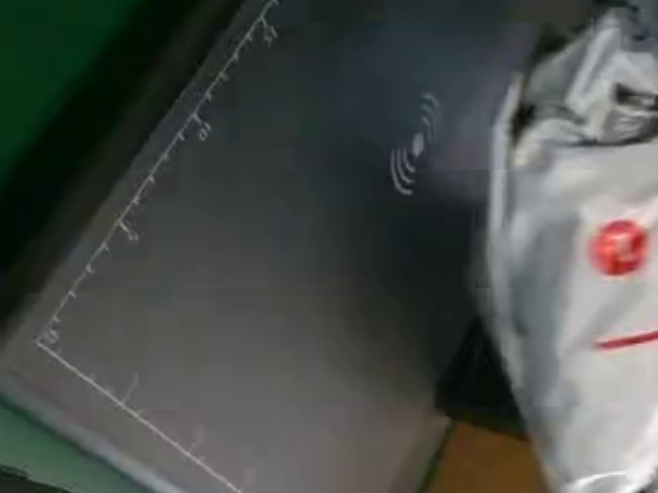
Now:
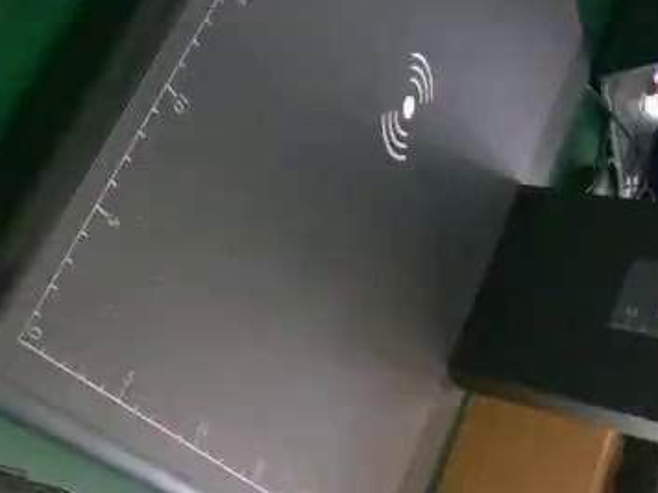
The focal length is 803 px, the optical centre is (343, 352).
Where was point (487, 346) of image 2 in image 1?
[476, 377]
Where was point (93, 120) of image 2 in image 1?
[122, 142]
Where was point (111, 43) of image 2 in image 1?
[145, 71]
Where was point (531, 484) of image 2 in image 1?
out of view
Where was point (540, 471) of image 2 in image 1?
out of view
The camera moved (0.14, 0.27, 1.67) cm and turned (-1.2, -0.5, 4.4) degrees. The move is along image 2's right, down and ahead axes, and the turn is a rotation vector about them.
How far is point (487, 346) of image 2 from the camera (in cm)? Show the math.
In image 1: (476, 377)
Lens distortion: small
With the camera's turn undone = (476, 377) rotated by (1.2, 0.5, -4.4) degrees = (484, 350)
Disparity in y = 350 − 346 = 4 px, too small to triangulate
Estimated depth ≈ 52.0 cm
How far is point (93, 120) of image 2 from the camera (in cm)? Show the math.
In image 1: (122, 142)
Lens distortion: small
With the camera's turn undone = (122, 142) rotated by (1.2, 0.5, -4.4) degrees = (112, 142)
Disparity in y = 142 − 120 = 22 px
Pixels from centre = 142 − 352 = -210 px
Depth = (focal length × move down − pixels from centre × move ahead) / disparity = (803 × 0.27 − (-210) × 1.67) / 22 = (216.81 − (-350.7)) / 22 = 567.51 / 22 = 25.8 cm
